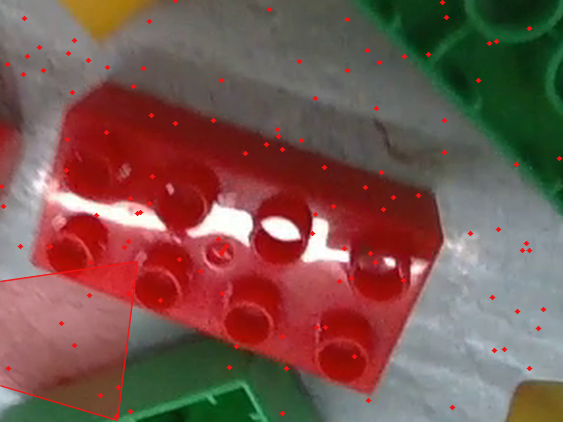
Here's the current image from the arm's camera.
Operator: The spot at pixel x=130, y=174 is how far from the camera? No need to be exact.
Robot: 12 centimetres
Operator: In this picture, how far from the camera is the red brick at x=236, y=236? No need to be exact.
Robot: 12 centimetres
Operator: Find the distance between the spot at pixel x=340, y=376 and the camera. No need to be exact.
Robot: 13 centimetres
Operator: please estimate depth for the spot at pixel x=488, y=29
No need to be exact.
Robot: 11 centimetres
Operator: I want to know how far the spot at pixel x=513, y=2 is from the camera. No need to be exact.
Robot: 12 centimetres
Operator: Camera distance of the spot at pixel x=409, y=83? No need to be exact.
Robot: 13 centimetres
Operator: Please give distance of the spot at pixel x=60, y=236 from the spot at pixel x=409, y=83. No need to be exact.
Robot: 6 centimetres
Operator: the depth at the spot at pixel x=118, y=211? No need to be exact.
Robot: 12 centimetres
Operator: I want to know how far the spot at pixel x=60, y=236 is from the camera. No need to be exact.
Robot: 12 centimetres
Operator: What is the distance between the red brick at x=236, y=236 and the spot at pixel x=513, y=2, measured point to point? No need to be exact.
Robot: 5 centimetres
